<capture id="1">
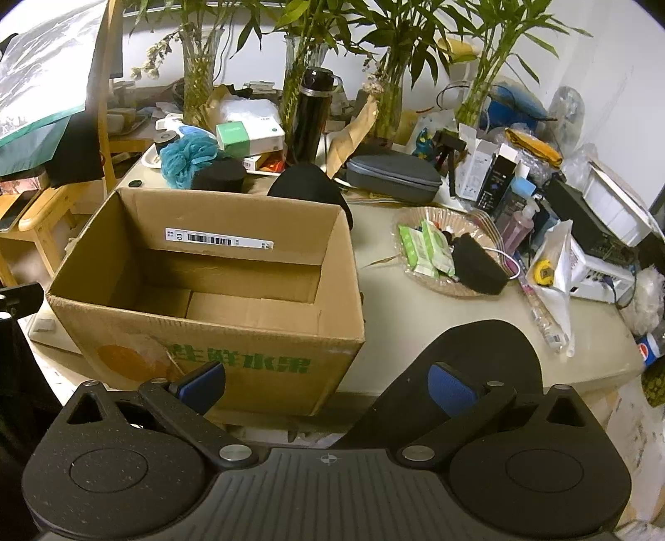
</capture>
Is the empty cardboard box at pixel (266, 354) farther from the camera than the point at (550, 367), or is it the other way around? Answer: the point at (550, 367)
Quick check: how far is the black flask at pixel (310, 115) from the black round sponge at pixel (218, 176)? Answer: 22.5 cm
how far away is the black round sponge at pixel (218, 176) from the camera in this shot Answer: 47.5 cm
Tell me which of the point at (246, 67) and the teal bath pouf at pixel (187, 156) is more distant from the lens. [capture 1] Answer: the point at (246, 67)
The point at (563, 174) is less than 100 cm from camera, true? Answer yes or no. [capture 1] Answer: yes
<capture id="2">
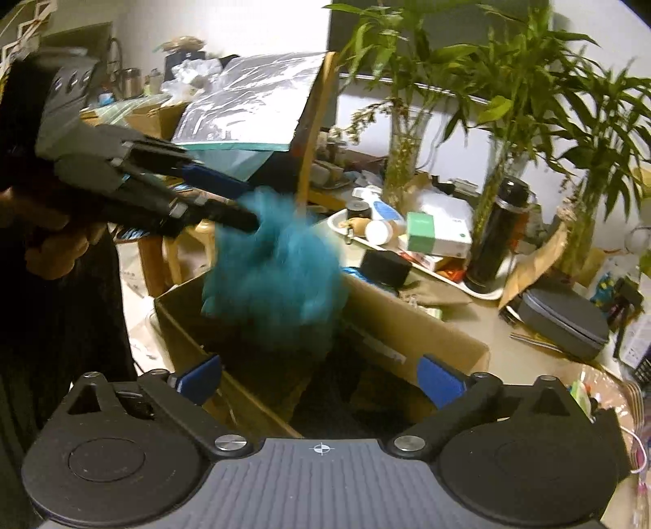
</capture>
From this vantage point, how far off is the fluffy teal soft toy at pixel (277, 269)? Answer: 22.5 cm
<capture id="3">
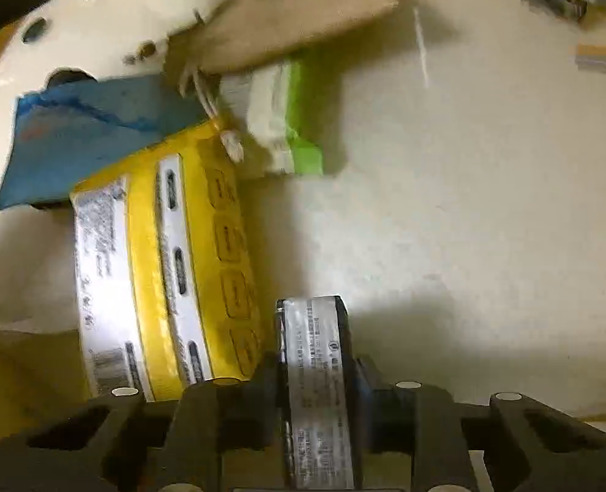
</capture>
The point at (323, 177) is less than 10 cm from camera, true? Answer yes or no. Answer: no
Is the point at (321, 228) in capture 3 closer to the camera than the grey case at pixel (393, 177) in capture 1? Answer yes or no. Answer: yes
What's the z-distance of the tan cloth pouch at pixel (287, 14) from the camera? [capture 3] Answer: 21.9 cm
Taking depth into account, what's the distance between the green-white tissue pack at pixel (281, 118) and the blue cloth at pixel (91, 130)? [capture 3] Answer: 11.2 cm
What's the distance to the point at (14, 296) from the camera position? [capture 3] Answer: 26.7 cm
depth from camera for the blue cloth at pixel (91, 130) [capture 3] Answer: 23.5 cm
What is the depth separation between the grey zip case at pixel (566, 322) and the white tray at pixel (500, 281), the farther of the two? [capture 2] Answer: 18.9 cm
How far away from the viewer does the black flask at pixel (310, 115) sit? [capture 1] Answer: 54.6 cm
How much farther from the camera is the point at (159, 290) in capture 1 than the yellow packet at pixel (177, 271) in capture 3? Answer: 20.1 cm
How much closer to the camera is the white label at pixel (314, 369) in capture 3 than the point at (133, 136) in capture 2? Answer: 5.8 cm
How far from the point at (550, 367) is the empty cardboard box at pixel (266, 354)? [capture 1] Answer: 51.4 cm
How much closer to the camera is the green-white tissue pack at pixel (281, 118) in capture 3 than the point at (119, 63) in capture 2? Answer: 198.0 cm
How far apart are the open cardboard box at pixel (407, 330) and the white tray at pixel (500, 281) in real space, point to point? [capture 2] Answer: 44.3 cm
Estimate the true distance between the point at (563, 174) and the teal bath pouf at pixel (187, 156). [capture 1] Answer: 84.4 cm
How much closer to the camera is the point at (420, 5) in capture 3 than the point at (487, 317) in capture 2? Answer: 27.3 cm
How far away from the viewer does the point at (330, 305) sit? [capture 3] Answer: 14.4 cm
